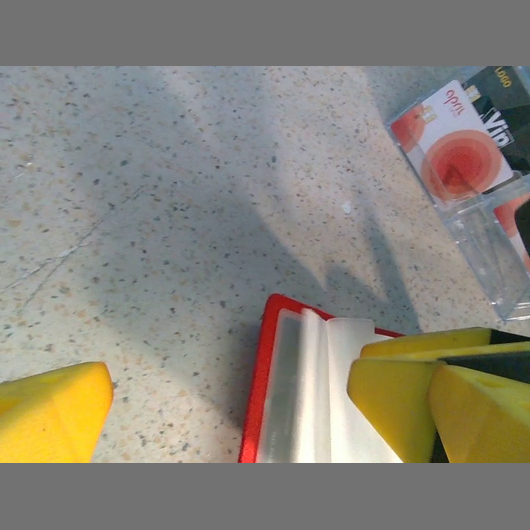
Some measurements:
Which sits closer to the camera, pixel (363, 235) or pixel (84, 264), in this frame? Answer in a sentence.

Pixel (363, 235) and pixel (84, 264) differ in depth, and the closer of them is pixel (84, 264).

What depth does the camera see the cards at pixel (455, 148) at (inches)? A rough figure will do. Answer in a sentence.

Relative to the camera, the cards at pixel (455, 148) sit at a depth of 10 inches.

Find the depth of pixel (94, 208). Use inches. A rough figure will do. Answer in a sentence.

The distance between the camera and pixel (94, 208) comes out to 7 inches.

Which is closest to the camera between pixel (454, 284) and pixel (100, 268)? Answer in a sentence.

Pixel (454, 284) and pixel (100, 268) differ in depth, and the closer of them is pixel (100, 268).

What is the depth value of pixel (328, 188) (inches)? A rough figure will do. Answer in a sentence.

The range from the camera to pixel (328, 188) is 9 inches.

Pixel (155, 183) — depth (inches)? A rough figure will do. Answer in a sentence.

From the viewpoint of this photo, pixel (155, 183) is 7 inches away.

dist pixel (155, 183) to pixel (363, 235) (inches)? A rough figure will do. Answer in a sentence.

A straight line from pixel (155, 183) to pixel (363, 235) would be 6 inches long.

